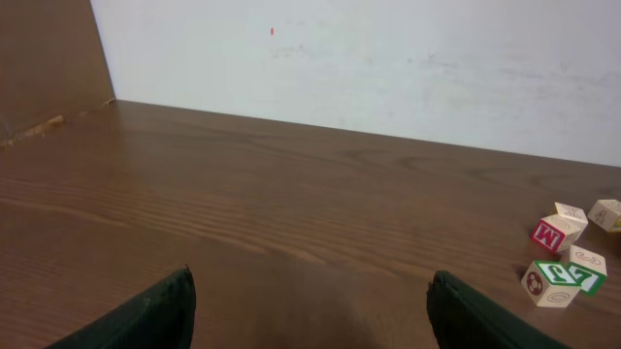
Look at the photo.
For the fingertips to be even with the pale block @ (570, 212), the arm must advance 24.2 cm.
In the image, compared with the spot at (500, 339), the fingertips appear higher.
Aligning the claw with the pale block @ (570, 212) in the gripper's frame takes 30.5 cm to the right and 13.1 cm down.
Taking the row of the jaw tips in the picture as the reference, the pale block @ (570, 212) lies above it.
